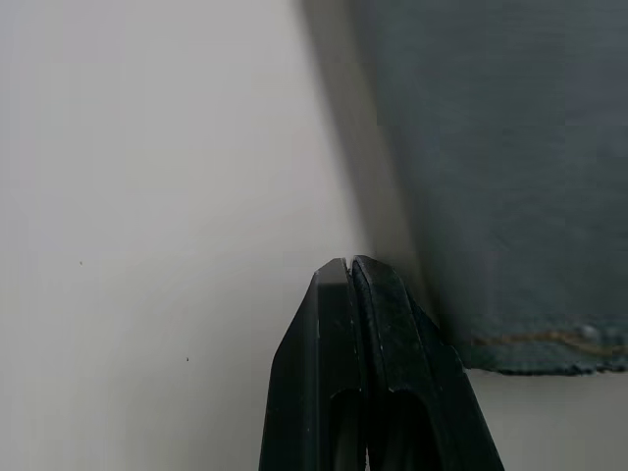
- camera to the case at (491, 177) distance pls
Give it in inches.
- about 3.1 inches
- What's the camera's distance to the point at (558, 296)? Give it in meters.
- about 0.070 meters
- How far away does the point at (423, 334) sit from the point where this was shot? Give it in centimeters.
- about 6.8 centimeters
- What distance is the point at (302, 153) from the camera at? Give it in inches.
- about 4.3 inches
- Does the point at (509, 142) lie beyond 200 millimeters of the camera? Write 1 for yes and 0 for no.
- 0
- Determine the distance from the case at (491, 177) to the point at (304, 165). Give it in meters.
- about 0.050 meters
